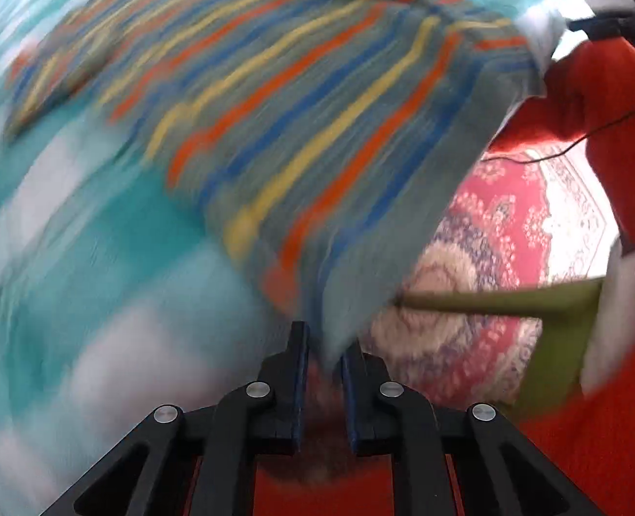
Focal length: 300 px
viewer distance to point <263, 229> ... 15.3 cm
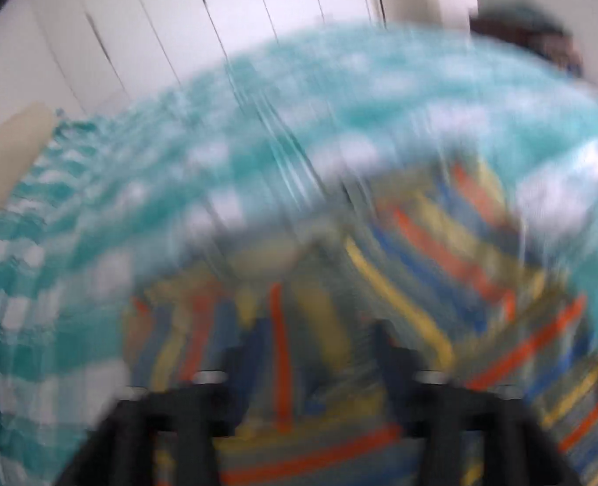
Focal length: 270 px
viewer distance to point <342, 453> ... 12.6 cm
